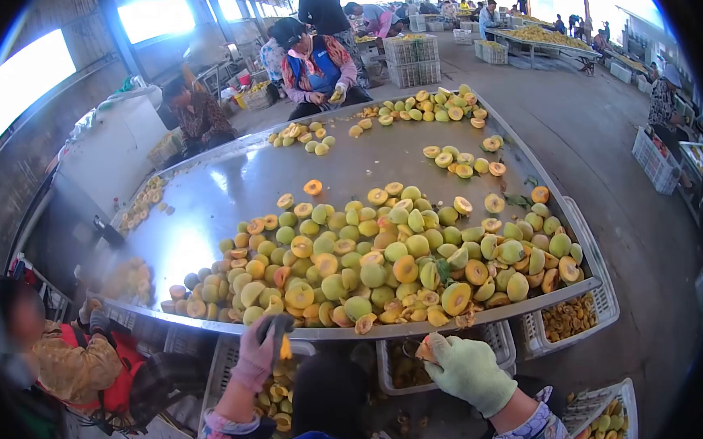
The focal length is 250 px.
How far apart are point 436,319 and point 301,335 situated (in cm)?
27.2

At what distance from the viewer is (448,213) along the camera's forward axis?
61.2 cm

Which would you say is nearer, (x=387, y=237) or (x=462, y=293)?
(x=462, y=293)

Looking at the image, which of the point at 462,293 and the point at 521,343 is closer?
the point at 462,293

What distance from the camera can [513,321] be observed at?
67.8cm

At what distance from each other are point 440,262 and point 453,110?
758mm

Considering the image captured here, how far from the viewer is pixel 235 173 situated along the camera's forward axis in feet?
4.231

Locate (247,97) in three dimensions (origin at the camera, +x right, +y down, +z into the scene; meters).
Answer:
(-1.392, -1.654, 2.821)

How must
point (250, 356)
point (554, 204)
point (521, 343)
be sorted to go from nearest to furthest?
point (250, 356)
point (554, 204)
point (521, 343)

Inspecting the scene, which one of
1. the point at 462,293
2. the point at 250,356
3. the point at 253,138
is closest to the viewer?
the point at 250,356

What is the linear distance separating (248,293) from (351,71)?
1295 millimetres

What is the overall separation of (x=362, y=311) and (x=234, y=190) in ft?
3.890

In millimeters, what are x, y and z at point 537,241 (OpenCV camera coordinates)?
(455, 53, 472)

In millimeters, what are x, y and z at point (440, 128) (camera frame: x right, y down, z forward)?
(374, -379, 931)

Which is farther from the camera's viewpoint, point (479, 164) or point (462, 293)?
point (479, 164)

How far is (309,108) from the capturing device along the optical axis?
1334 millimetres

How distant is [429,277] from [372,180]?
0.430 meters

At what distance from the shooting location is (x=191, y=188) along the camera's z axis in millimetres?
1192

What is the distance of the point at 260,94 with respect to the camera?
2.838 metres

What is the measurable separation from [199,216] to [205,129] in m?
0.832

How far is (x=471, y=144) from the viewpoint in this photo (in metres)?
0.817

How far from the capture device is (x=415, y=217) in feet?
1.875

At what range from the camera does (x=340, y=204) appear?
77.0 centimetres
